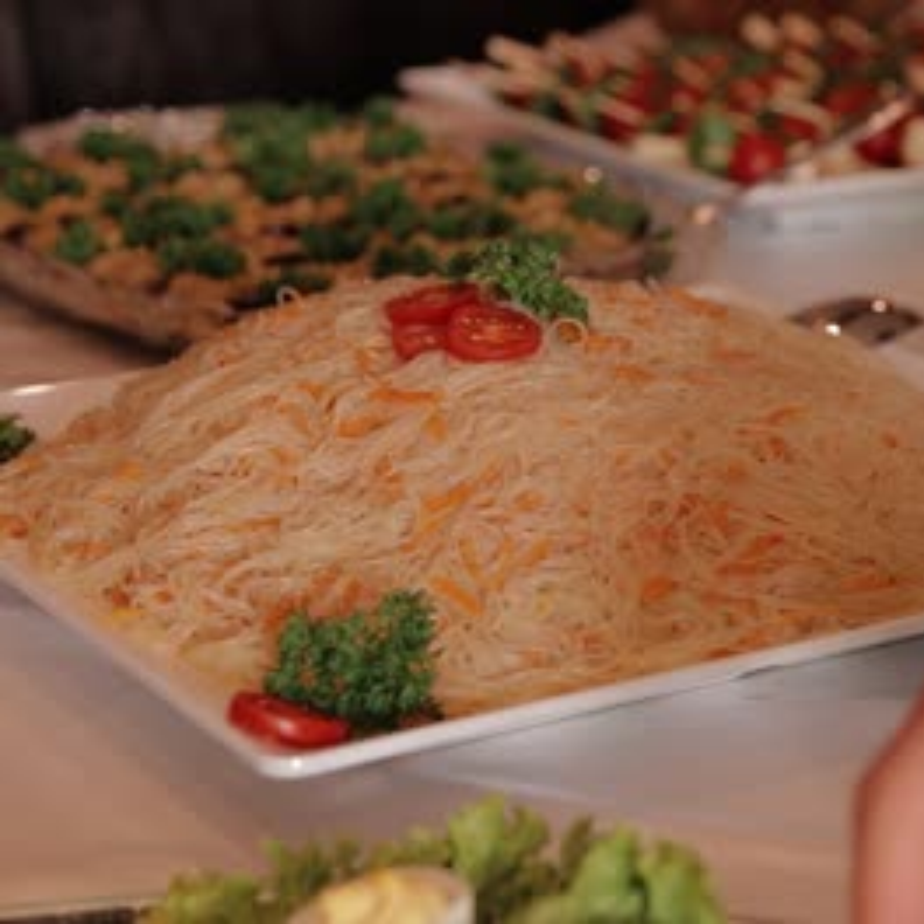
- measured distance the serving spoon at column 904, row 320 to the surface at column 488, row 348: 0.4 meters
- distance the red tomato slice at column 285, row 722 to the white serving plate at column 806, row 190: 0.8 meters
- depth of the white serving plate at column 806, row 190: 2.2 meters
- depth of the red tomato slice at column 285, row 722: 1.4 meters
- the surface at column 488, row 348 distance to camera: 1.6 meters
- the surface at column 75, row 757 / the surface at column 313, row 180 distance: 0.7 meters
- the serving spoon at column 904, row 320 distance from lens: 1.9 meters
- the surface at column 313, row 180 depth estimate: 2.1 meters
